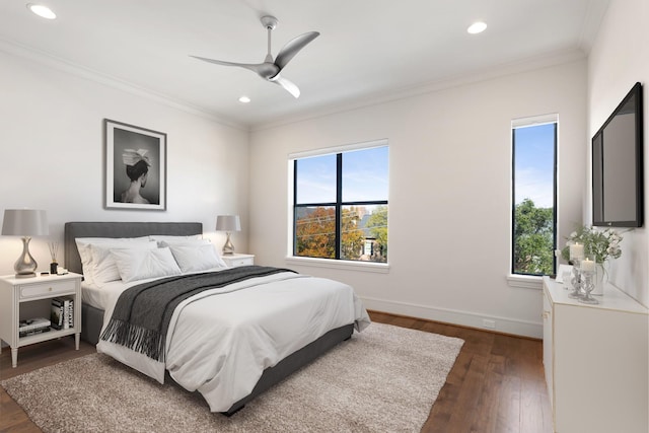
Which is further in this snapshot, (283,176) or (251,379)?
(283,176)

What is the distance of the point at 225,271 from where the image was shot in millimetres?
3389

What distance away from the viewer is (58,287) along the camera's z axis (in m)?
2.84

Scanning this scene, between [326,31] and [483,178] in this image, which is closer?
[326,31]

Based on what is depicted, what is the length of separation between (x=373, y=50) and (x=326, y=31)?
1.84ft

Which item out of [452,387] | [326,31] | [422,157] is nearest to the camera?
[452,387]

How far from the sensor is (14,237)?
305 cm

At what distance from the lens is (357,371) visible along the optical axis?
254cm

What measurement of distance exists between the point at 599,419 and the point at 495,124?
9.10 feet

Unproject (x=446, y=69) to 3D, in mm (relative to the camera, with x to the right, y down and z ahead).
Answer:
(1327, -1597, 3535)

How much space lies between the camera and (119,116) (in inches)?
151

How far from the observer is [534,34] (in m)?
2.87

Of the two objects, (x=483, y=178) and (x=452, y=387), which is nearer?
(x=452, y=387)

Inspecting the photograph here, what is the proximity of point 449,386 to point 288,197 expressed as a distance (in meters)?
3.51

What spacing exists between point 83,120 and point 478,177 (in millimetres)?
4349

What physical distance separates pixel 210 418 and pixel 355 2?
3012 mm

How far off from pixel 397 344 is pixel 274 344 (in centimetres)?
145

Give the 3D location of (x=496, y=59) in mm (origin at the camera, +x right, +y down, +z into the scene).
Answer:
(1745, -1596, 3305)

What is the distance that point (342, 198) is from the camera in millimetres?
4852

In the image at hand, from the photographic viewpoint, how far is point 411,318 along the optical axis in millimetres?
3975

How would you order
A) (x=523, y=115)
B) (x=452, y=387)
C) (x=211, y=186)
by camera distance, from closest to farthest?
(x=452, y=387)
(x=523, y=115)
(x=211, y=186)

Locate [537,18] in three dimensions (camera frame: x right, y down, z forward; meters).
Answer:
(1.73, -1.60, 2.64)

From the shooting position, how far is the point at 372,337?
130 inches
